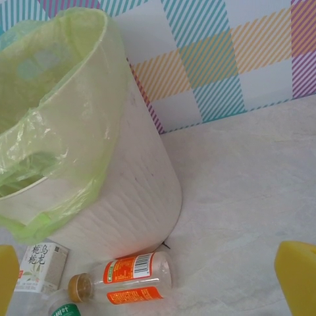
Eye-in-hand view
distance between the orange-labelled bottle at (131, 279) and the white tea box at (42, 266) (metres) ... 0.175
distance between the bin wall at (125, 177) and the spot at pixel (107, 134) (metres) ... 0.069
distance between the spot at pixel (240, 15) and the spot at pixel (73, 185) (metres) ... 0.360
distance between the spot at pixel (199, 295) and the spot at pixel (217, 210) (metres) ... 0.128
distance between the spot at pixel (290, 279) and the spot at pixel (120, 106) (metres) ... 0.204
